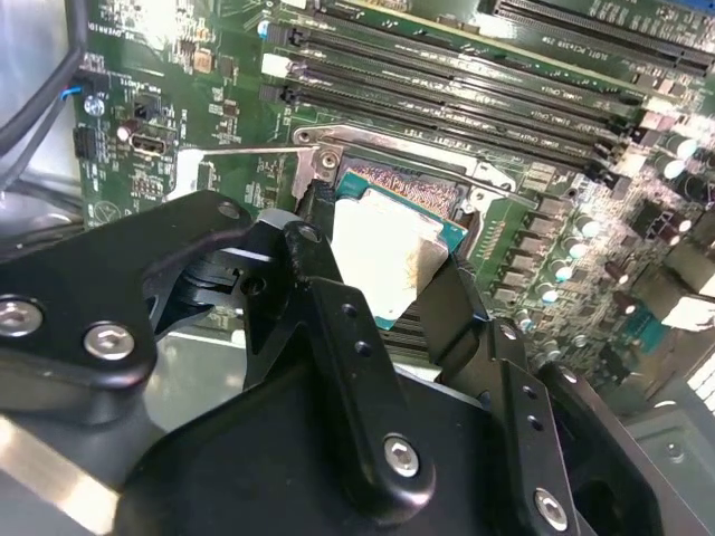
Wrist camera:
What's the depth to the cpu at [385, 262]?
0.148 meters

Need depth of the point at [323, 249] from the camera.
0.108 meters

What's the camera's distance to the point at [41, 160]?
0.210 meters

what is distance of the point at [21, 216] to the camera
0.231 meters

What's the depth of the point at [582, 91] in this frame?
0.178 meters

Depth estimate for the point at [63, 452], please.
0.054 meters

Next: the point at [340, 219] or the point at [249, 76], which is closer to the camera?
The point at [340, 219]

